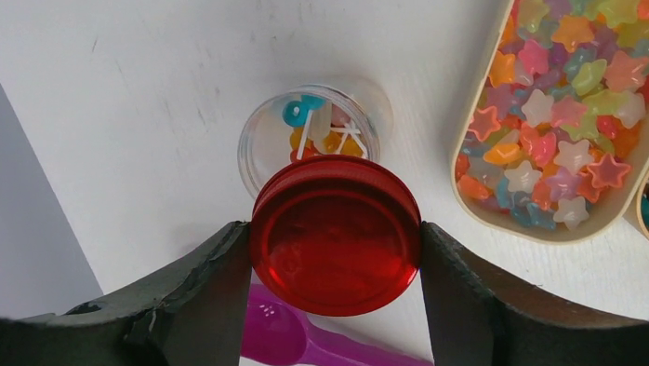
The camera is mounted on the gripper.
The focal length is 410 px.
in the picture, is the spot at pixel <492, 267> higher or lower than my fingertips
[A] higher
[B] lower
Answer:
B
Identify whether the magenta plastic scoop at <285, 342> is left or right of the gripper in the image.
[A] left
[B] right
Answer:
A
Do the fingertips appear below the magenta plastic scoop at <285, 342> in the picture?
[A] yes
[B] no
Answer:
B
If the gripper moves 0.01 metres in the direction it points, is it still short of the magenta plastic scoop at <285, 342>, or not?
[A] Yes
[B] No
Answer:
A
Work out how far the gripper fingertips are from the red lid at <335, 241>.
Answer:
1.6 centimetres
